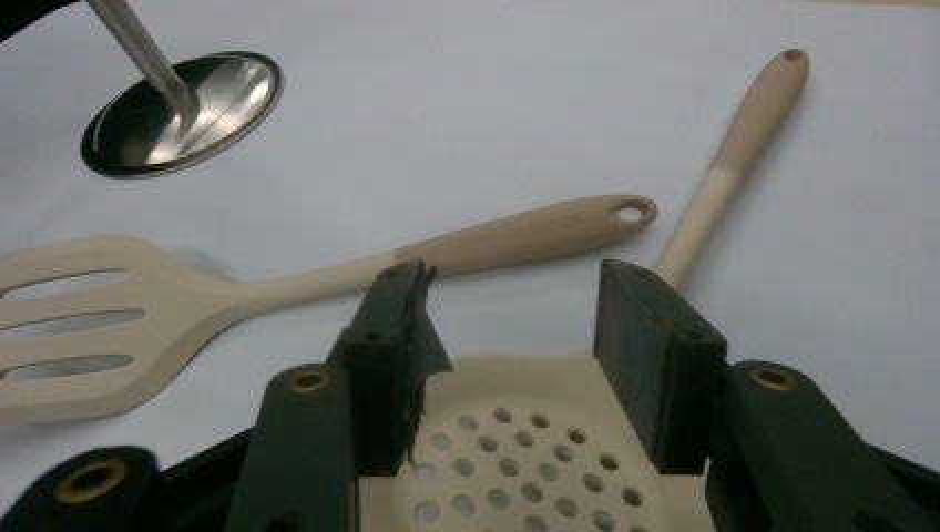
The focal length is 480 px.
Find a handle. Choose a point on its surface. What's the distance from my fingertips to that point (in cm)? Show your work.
Where the fingertips would meet: pixel (506, 303), depth ≈ 11.2 cm
Handle: pixel (779, 83), depth ≈ 23.9 cm
Ahead = object depth - fingertip depth = 23.9 - 11.2 = 12.7 cm
Right of the fingertips ≈ 14.7 cm
Down from the fingertips ≈ -10.1 cm
Distance = √(ahead² + right² + down²) = √(12.7² + 14.7² + (-10.1)²) = 21.9 cm
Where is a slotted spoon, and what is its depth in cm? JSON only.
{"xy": [191, 304], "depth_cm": 21.2}
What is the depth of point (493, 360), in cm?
17.4
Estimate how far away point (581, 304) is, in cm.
19.8
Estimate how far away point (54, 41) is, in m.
0.461
